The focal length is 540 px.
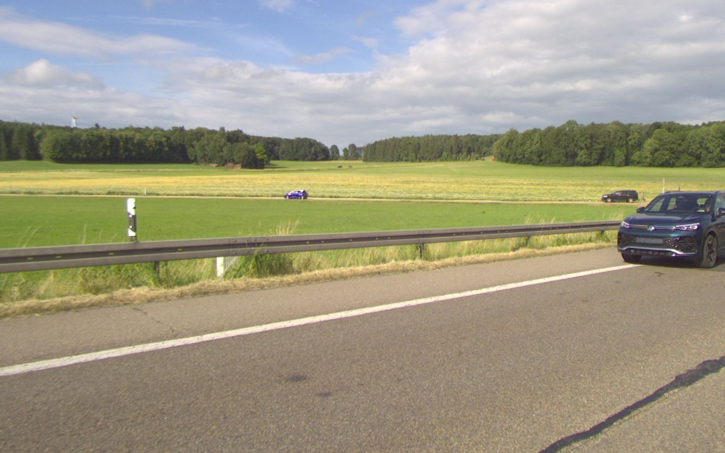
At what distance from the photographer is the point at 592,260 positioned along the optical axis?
40.4 ft

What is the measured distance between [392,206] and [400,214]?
15.9m

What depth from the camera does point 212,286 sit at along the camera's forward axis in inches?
334

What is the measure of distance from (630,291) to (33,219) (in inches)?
2107

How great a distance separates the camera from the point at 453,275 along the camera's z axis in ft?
33.0

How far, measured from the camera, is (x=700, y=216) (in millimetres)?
11202

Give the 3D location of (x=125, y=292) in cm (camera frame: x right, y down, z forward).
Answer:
(-336, 90, 791)

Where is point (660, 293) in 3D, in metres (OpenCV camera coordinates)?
(4.55, 0.98, 8.12)

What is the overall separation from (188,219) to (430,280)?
44174 millimetres

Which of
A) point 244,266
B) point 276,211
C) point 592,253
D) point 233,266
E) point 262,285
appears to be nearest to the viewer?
point 262,285

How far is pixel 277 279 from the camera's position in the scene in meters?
9.21

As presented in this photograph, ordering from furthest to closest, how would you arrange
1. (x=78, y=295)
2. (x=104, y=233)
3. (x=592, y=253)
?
(x=104, y=233)
(x=592, y=253)
(x=78, y=295)

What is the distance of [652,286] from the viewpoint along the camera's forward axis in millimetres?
8805

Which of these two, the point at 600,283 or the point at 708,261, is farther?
the point at 708,261

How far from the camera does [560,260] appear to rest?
40.8 feet

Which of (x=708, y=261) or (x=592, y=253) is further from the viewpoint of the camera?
(x=592, y=253)

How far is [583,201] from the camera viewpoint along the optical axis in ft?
255

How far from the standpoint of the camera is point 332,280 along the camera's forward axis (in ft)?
31.3

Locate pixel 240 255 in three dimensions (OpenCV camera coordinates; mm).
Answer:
(-2276, 523, 10279)

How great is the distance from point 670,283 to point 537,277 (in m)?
2.21

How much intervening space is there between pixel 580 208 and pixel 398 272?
65170 mm

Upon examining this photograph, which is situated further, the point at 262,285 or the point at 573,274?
the point at 573,274

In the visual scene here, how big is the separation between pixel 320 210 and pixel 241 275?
55774mm
